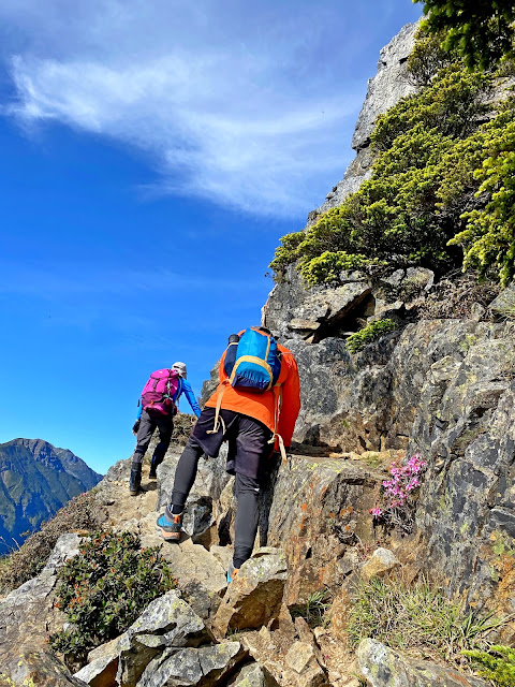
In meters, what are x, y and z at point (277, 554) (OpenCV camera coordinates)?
(0.23, 2.49, 4.88)

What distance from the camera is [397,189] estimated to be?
496 inches

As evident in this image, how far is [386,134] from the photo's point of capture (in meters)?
17.5

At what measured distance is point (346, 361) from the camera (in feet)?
48.1

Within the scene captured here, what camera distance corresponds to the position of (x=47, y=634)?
4746 mm

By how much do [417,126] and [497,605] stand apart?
15.1 m

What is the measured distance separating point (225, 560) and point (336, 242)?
34.6ft

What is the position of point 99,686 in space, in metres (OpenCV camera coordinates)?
(-1.46, 3.17, 3.82)

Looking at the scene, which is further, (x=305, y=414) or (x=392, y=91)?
(x=392, y=91)

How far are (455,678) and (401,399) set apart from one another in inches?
232

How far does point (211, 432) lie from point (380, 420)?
172 inches

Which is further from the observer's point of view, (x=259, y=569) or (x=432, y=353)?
(x=432, y=353)

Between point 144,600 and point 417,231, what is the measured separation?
12.1 metres

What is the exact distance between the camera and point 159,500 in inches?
364

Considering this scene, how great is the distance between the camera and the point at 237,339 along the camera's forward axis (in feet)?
20.9

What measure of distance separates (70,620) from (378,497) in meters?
4.09

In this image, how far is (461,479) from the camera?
4656mm

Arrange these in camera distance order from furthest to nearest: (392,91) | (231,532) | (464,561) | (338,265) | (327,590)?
(392,91) → (338,265) → (231,532) → (327,590) → (464,561)

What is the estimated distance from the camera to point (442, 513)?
15.7ft

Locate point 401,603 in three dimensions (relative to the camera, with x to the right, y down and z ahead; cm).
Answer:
(148, 266, 423)

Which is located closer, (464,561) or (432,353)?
(464,561)

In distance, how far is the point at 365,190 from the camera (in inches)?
513

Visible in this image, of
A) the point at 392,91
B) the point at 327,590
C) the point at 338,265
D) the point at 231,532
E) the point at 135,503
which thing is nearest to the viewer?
the point at 327,590
